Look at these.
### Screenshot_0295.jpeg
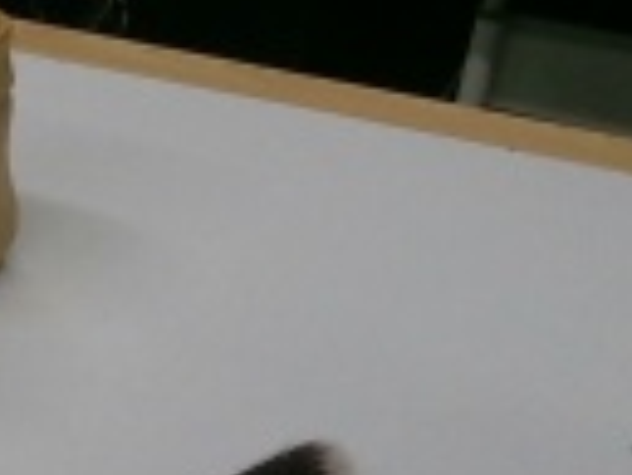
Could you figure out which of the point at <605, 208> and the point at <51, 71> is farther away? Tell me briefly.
Farther: the point at <51, 71>
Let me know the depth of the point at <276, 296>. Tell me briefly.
Somewhere near 0.326 metres.
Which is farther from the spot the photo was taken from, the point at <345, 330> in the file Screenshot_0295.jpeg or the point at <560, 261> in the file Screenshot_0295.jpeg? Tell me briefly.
The point at <560, 261> in the file Screenshot_0295.jpeg is deeper.
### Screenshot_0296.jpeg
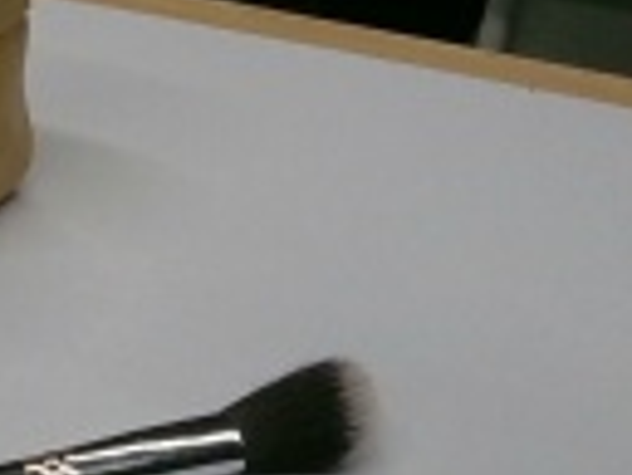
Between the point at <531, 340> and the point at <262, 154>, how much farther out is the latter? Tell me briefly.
0.075 metres farther.
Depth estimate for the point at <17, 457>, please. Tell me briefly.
I'd say 0.221 metres.
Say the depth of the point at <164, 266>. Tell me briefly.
It's roughly 0.297 metres from the lens.
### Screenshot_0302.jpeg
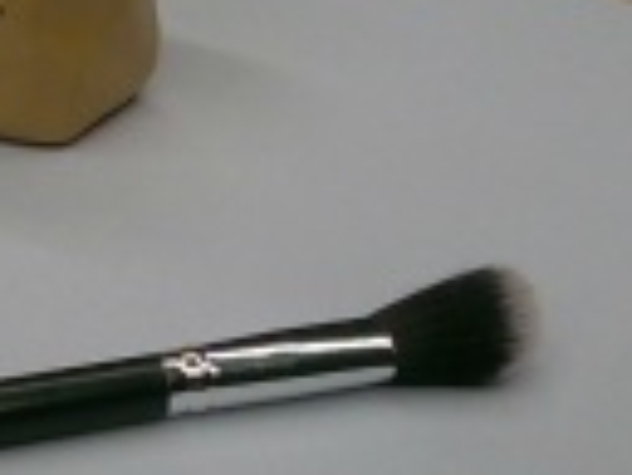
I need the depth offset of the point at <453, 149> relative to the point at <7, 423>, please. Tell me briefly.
0.132 metres farther.
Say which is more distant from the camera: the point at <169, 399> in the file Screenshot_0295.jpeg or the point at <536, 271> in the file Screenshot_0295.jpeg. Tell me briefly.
The point at <536, 271> in the file Screenshot_0295.jpeg sits farther back.
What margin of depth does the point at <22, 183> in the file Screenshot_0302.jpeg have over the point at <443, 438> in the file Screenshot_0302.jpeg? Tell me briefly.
About 0.056 metres further away.
